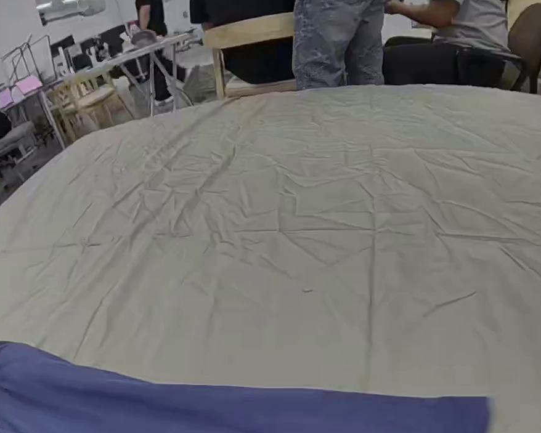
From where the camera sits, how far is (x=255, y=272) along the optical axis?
1.234 ft

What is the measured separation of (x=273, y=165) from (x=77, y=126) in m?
3.344

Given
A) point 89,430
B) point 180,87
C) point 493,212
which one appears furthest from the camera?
point 180,87

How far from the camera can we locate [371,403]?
22.2 cm

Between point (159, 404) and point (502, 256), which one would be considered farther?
point (502, 256)

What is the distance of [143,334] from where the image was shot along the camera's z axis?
33.6cm

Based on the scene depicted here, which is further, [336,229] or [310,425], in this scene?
[336,229]

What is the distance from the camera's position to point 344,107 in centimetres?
80.1

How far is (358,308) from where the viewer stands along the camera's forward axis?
306 mm

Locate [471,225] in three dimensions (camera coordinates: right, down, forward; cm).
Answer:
(23.6, 0.0, 37.3)

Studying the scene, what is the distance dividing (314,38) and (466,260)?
984 mm

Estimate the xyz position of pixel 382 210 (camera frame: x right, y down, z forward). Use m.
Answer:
(0.139, -0.011, 0.426)

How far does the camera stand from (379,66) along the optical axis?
1.223 m

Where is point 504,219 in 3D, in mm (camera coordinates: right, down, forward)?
(285, -11, 371)

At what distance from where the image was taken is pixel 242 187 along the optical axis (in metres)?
0.545

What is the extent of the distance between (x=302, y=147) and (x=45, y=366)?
20.49 inches

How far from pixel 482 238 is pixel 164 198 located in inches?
18.75

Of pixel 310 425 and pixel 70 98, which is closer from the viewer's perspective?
pixel 310 425

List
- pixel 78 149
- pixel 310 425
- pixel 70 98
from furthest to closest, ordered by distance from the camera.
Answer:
pixel 70 98 > pixel 78 149 > pixel 310 425

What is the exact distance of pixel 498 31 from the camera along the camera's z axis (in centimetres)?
109.2

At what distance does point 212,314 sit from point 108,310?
5.60 inches

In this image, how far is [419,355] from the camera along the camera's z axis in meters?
0.250

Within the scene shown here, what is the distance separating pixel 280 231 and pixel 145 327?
19.3 centimetres
